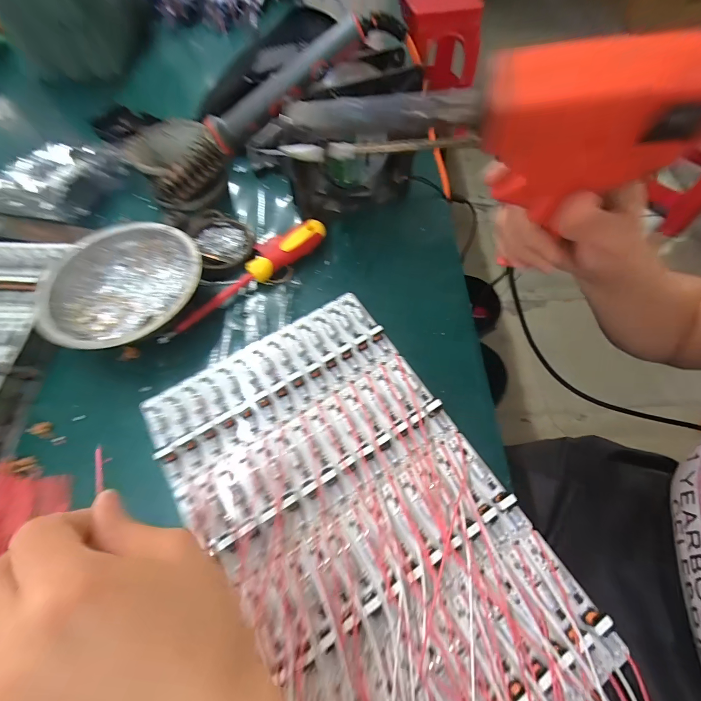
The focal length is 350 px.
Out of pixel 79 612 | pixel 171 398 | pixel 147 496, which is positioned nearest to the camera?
pixel 79 612

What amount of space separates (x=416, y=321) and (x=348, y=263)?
0.090 m

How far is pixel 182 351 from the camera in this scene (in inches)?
11.53

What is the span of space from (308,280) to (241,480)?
0.598 ft

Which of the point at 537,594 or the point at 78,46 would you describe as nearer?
the point at 537,594

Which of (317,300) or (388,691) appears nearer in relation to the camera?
(388,691)

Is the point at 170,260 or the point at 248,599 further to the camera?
the point at 170,260

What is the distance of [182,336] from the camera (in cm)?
29.8

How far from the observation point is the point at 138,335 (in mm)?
262

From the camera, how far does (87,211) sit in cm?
36.8

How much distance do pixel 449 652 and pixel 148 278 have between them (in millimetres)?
362

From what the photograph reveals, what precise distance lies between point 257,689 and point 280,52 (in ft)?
1.920

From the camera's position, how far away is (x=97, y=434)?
0.861ft

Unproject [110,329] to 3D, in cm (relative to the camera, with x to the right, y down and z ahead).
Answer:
(-20.2, -1.8, 29.2)

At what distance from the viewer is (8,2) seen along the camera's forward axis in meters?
0.458

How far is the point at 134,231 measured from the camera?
0.315 meters

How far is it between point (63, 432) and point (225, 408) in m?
0.123

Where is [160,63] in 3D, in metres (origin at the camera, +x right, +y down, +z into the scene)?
(-0.379, -0.573, 0.689)

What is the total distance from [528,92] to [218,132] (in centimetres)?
23.9

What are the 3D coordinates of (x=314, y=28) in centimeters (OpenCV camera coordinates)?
(-4.2, -37.7, 40.4)

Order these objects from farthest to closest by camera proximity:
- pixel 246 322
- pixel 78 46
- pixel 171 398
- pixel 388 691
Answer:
1. pixel 78 46
2. pixel 246 322
3. pixel 171 398
4. pixel 388 691

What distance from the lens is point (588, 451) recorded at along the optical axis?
1.292 feet

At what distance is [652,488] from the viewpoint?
345 mm
